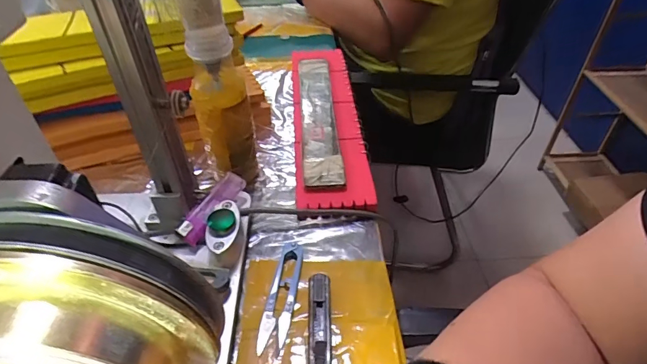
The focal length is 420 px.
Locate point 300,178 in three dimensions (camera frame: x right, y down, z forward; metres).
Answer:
(-0.025, -0.004, 0.452)

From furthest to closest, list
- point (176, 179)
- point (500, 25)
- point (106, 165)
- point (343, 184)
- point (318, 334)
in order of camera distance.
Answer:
point (500, 25), point (106, 165), point (343, 184), point (176, 179), point (318, 334)

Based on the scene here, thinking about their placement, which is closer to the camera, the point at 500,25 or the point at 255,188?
the point at 255,188

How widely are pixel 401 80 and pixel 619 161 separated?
1.197 meters

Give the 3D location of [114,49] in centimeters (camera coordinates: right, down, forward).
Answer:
(-13.8, -8.7, 27.7)

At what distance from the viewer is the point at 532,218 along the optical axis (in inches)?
57.16

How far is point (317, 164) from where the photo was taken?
457mm

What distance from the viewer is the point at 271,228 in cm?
41.7

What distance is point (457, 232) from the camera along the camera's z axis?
132.7 centimetres

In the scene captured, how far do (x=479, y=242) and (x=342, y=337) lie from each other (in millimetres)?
1144

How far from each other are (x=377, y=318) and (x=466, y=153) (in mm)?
1041

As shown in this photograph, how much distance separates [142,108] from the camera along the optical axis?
1.010 feet

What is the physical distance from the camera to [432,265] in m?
1.327

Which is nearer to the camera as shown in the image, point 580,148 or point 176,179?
point 176,179

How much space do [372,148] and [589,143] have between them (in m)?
1.020

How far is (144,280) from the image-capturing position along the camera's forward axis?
146 mm

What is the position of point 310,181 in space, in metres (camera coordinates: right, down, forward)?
(-0.013, 0.000, 0.438)

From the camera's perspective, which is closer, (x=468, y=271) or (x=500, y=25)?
(x=500, y=25)

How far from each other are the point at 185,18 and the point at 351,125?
9.44 inches

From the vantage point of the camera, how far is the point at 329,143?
481 millimetres

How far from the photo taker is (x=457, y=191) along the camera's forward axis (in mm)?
1420

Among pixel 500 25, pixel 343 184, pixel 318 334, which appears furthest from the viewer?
pixel 500 25
